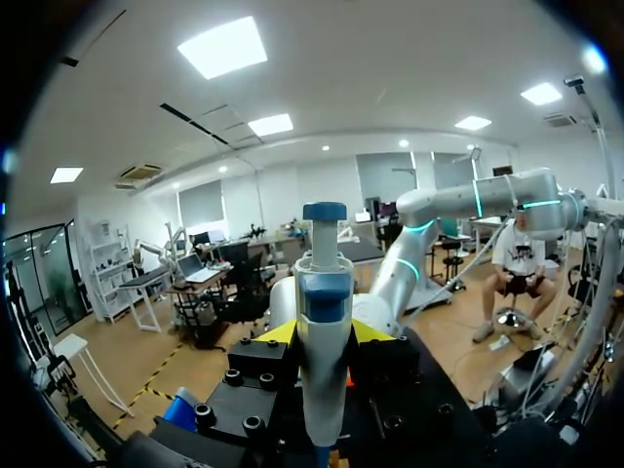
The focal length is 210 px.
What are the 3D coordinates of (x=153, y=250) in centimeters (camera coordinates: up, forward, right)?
(-8.0, 198.4, -213.1)

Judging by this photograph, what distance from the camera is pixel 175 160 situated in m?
2.910

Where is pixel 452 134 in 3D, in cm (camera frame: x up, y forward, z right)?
(238.3, 337.3, 283.9)

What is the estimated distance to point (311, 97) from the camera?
82.54 inches

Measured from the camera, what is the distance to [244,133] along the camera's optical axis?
2764 mm

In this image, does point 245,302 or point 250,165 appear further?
point 250,165

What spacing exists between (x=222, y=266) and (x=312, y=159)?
380.2 centimetres

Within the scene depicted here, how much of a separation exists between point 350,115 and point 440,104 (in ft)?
4.741

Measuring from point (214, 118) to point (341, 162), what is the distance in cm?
361.3

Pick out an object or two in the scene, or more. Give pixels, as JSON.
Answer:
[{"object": "rigid pipette", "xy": [321, 391]}]

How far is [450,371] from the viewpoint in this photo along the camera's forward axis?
3.636 ft

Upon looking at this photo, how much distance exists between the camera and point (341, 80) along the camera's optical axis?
5.700ft

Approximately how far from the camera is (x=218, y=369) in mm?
1488

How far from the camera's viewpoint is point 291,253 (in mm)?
3966

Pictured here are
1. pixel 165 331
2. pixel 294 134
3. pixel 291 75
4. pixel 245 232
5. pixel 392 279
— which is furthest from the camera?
pixel 245 232

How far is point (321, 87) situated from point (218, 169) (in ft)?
10.434

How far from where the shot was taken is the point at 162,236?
14.651ft

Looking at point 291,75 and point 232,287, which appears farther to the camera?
point 232,287
